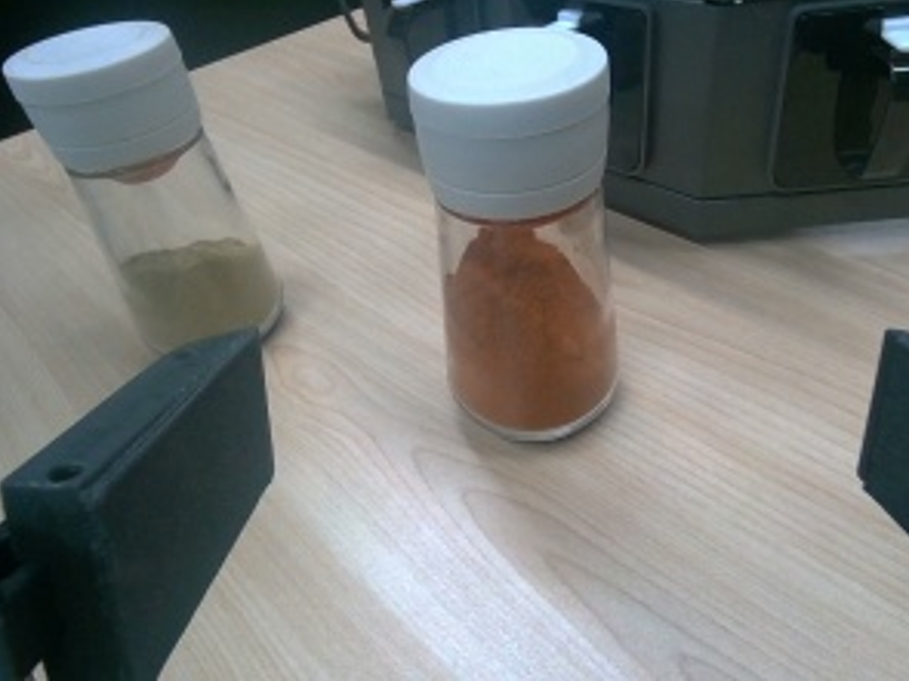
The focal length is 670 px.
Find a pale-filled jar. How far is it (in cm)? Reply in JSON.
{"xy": [100, 84], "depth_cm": 23.0}
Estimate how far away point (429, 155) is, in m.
0.20
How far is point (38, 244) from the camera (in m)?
0.42
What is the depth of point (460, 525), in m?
0.24
